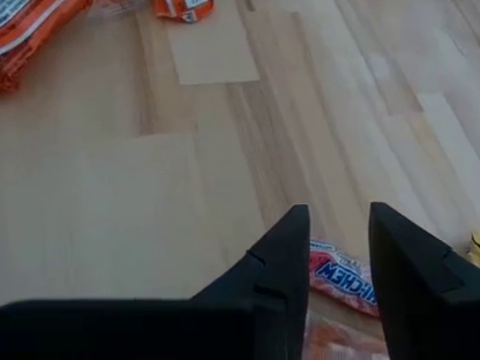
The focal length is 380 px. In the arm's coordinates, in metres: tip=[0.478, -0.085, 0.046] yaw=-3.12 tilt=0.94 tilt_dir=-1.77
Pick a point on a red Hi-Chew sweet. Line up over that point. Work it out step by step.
Red Hi-Chew sweet: pixel (340, 279)
Spot straight below the gripper: (281, 265)
Error right in the picture ≈ 0.023 m
Error up in the picture ≈ -0.005 m
Picture right, in the arm's axes = (cos(yaw), sin(yaw)) = (cos(-3.12), sin(-3.12)) = (-1.000, -0.022)
Picture up, in the arm's axes = (-sin(yaw), cos(yaw)) = (0.022, -1.000)
Move = error right × picture right + error up × picture up = 0.023 × (-1.000, -0.022) + (-0.005) × (0.022, -1.000) = (-0.023, 0.004) m
New position = tip + move = (0.478, -0.085) + (-0.023, 0.004) = (0.455, -0.081) m
Distance to move = √((-0.023)² + 0.004²) = 0.023 m
Lined up already (within 0.02 m)? 0.023 ≥ 0.02, so no
